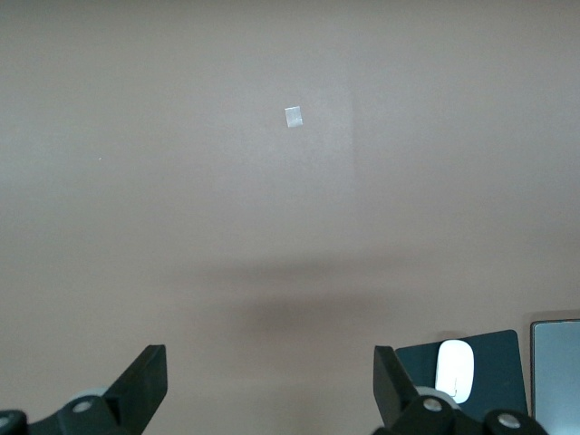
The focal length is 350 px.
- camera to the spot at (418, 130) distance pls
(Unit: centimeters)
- 54.0 centimeters from the camera.
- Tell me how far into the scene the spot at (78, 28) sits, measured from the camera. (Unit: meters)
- About 0.542 meters.
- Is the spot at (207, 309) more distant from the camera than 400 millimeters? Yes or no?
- Yes.
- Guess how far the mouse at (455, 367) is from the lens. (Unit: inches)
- Close to 22.1 inches.
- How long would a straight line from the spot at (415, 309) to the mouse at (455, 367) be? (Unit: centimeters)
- roughly 10.9 centimeters
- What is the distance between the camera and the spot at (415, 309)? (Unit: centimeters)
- Roughly 58.0 centimeters.
